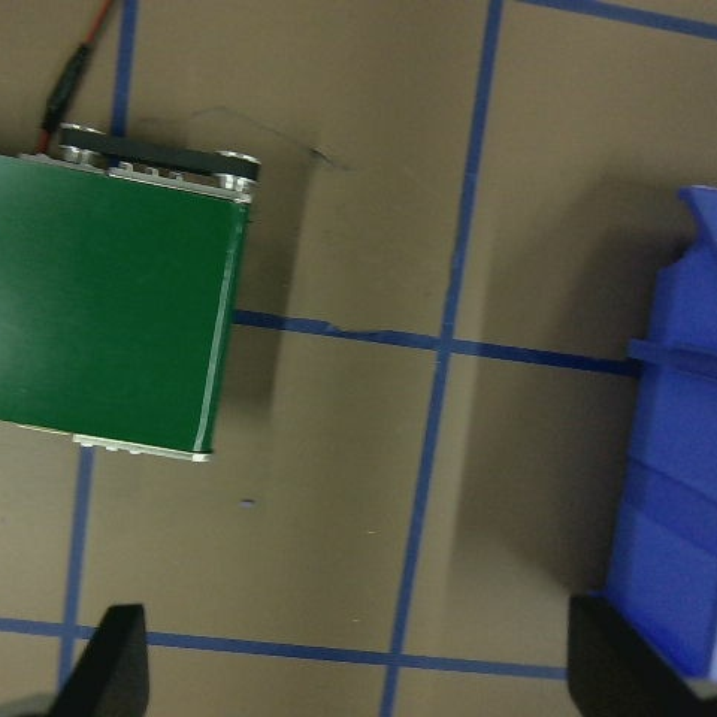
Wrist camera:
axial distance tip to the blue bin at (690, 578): 25.1 centimetres.
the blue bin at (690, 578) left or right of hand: Right.
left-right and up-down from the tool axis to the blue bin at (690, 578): 22.5 centimetres to the right and 10.0 centimetres down.
